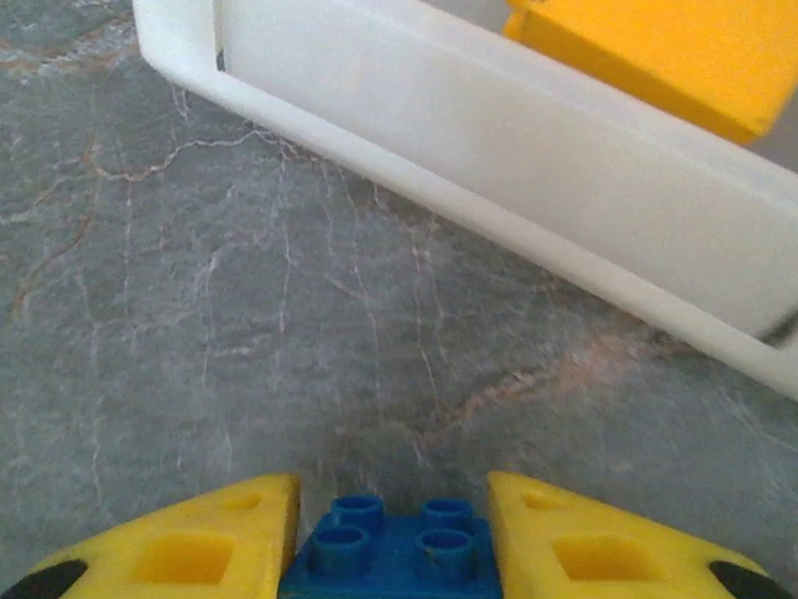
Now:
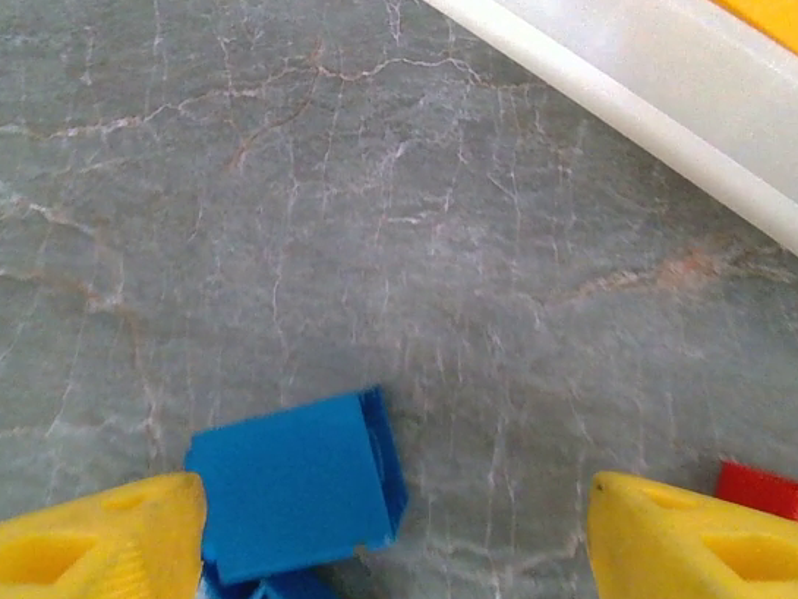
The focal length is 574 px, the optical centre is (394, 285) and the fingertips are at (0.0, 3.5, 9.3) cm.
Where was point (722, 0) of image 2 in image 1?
[558, 31]
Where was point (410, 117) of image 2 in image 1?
[219, 217]
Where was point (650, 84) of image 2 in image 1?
[474, 168]
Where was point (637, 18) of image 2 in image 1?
[432, 83]
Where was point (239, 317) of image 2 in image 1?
[58, 505]
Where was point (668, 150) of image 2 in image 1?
[520, 248]
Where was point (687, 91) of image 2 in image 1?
[522, 173]
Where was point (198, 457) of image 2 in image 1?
out of view
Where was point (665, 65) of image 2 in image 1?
[485, 141]
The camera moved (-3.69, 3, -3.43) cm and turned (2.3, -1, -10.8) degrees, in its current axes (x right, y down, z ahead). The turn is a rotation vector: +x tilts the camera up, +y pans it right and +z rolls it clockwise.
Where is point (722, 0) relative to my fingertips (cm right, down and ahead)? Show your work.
Same point in image 1: (558, 31)
Lens distortion: small
Without the rotation = (558, 31) rotated by (-2.3, 1, 10.8) degrees = (608, 92)
Disparity in x = 608 - 722 = -114 px
Pixels from centre = 608 - 394 = 214 px
Depth = (focal length * move right - pixels from centre * move ahead) / disparity = (574 * (-3.69) - 214 * (-3.43)) / (-114) = (-2118.06 - (-734.02)) / (-114) = -1384.04 / (-114) = 12.1 cm
Right of the camera = (x - centre x) * depth / focal length = (722 - 394) * 12.1 / 574 = 6.9 cm
Down from the camera = (y - centre y) * depth / focal length = (0 - 285) * 12.1 / 574 = -6.0 cm
From the fingertips = (right, down, depth) - fingertips = (6.9, -6.0, 12.1) - (0.0, 3.5, 9.3) = (6.9, -9.5, 2.8) cm
Between the fingers? no
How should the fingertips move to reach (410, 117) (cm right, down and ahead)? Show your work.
Same point in image 1: (219, 217)
Lens distortion: small
Without the rotation = (219, 217) rotated by (-2.3, 1, 10.8) degrees = (244, 210)
Disparity in x = 244 - 410 = -166 px
Pixels from centre = 244 - 394 = -150 px
Depth = (focal length * move right - pixels from centre * move ahead) / disparity = (574 * (-3.69) - (-150) * (-3.43)) / (-166) = (-2118.06 - 514.5) / (-166) = -2632.56 / (-166) = 15.9 cm
Right of the camera = (x - centre x) * depth / focal length = (410 - 394) * 15.9 / 574 = 0.4 cm
Down from the camera = (y - centre y) * depth / focal length = (117 - 285) * 15.9 / 574 = -4.7 cm
From the fingertips = (right, down, depth) - fingertips = (0.4, -4.7, 15.9) - (0.0, 3.5, 9.3) = (0.4, -8.2, 6.6) cm
Between the fingers? no
